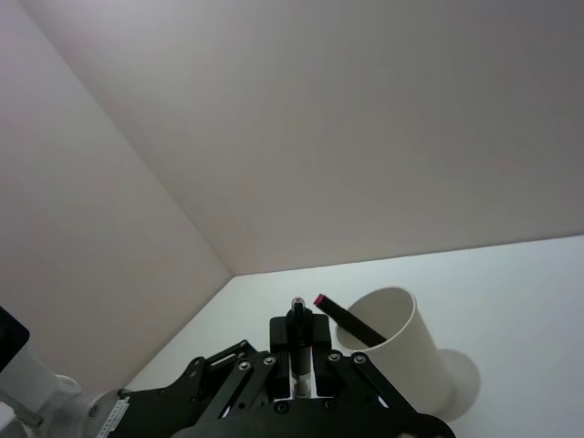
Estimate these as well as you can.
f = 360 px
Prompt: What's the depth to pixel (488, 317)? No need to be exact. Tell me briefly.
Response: That's 422 millimetres.

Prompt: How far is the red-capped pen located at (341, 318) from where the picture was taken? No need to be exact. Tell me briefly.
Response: 368 millimetres or so.

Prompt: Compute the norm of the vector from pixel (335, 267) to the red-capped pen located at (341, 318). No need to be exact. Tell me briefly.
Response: Somewhere around 384 millimetres.

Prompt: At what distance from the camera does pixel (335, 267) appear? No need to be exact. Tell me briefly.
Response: Roughly 750 millimetres from the viewpoint.

